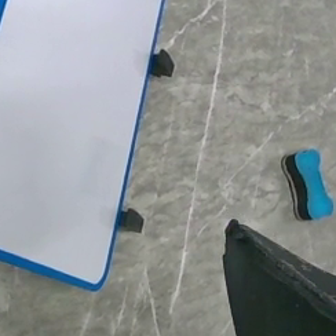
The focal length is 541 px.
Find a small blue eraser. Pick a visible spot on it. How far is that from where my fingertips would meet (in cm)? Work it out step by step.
Where the fingertips would meet: at (67, 233), depth ≈ 14.9 cm
Small blue eraser: at (310, 186), depth ≈ 55.4 cm
Ahead = object depth - fingertip depth = 55.4 - 14.9 = 40.5 cm
Right of the fingertips ≈ 23.4 cm
Down from the fingertips ≈ 0.1 cm
Distance = √(ahead² + right² + down²) = √(40.5² + 23.4² + 0.1²) = 46.8 cm
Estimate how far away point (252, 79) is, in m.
0.57
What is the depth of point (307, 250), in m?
0.57
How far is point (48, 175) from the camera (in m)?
0.34
